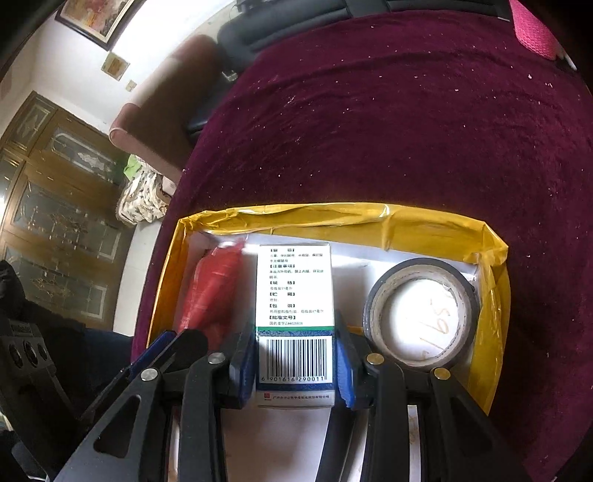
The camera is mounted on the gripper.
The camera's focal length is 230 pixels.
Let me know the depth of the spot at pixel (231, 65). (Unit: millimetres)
approx. 996 millimetres
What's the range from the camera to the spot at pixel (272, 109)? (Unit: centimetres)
approx. 23.7 centimetres
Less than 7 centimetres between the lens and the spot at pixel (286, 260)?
no
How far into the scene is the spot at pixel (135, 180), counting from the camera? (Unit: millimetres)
approx. 1764 millimetres
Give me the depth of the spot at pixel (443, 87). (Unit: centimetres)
approx. 13.0 centimetres
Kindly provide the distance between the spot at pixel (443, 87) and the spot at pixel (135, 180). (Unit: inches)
approx. 96.0 inches
